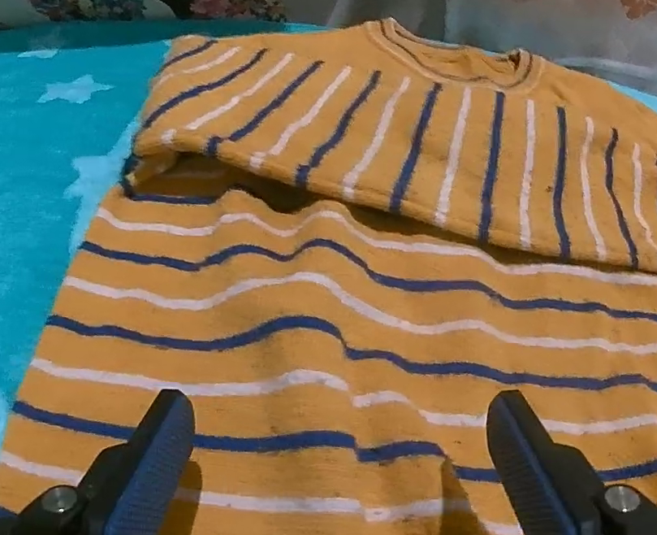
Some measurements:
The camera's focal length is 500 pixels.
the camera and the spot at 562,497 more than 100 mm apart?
no
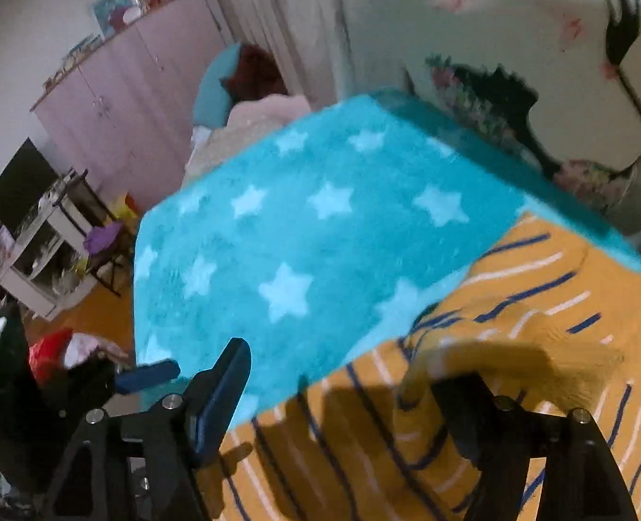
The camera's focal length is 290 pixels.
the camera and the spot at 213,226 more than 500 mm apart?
no
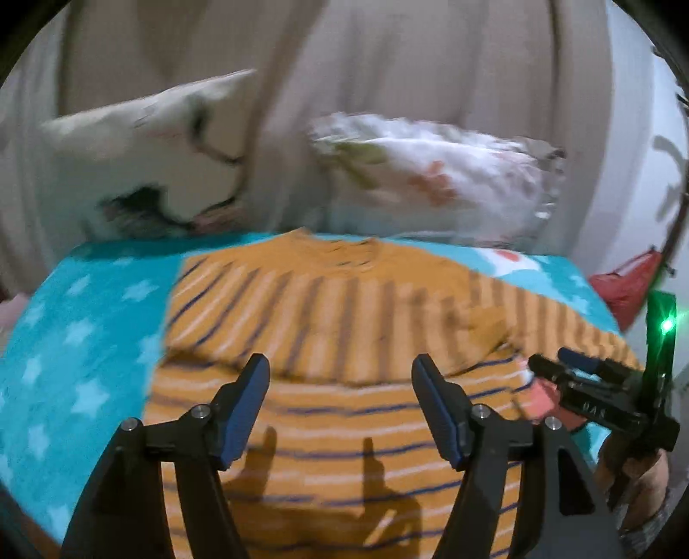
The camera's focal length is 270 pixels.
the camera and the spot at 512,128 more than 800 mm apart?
no
